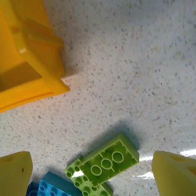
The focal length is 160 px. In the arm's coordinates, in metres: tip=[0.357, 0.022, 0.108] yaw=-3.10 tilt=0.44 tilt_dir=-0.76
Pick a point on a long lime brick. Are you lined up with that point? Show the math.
Long lime brick: at (106, 161)
Going straight down, the gripper lands at: (117, 116)
Offset right in the image ≈ -0.009 m
Offset up in the image ≈ -0.050 m
Image right, in the arm's axes = (cos(yaw), sin(yaw)) = (cos(-3.10), sin(-3.10)) = (-0.999, -0.042)
Image up, in the arm's axes = (-sin(yaw), cos(yaw)) = (0.042, -0.999)
Move = offset right * image right + offset up * image up = -0.009 * (-0.999, -0.042) + (-0.050) * (0.042, -0.999) = (0.007, 0.050) m
Target = tip + move = (0.357, 0.022) + (0.007, 0.050) = (0.364, 0.072) m
Length of the move = sqrt(0.007^2 + 0.050^2) = 0.050 m
Lined up (within 0.02 m)? 0.050 >= 0.02, so no
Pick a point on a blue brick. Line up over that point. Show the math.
Blue brick: at (56, 185)
Going straight down, the gripper lands at: (117, 116)
Offset right in the image ≈ -0.078 m
Offset up in the image ≈ -0.098 m
Image right, in the arm's axes = (cos(yaw), sin(yaw)) = (cos(-3.10), sin(-3.10)) = (-0.999, -0.042)
Image up, in the arm's axes = (-sin(yaw), cos(yaw)) = (0.042, -0.999)
Move = offset right * image right + offset up * image up = -0.078 * (-0.999, -0.042) + (-0.098) * (0.042, -0.999) = (0.074, 0.101) m
Target = tip + move = (0.357, 0.022) + (0.074, 0.101) = (0.431, 0.123) m
Length of the move = sqrt(0.074^2 + 0.101^2) = 0.125 m
Lined up to begin with (within 0.02 m)? 0.125 >= 0.02, so no
